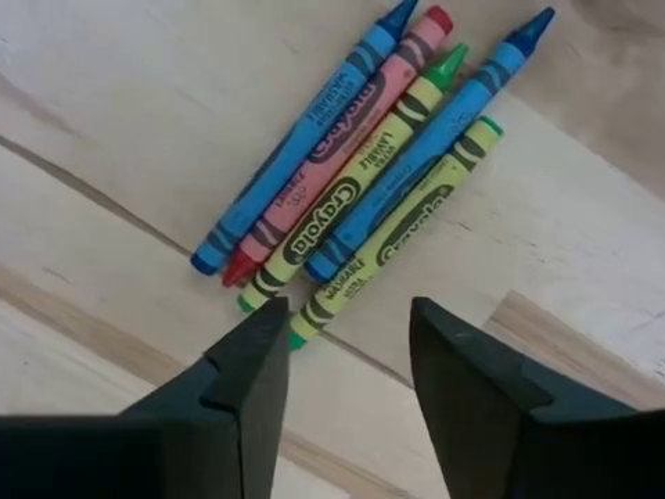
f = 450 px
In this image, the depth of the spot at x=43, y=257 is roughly 13 cm.
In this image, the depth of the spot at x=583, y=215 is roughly 13 cm.
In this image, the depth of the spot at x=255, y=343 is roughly 8 cm.
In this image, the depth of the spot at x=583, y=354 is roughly 14 cm.
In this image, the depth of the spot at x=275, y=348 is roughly 8 cm.
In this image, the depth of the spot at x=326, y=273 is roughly 13 cm.
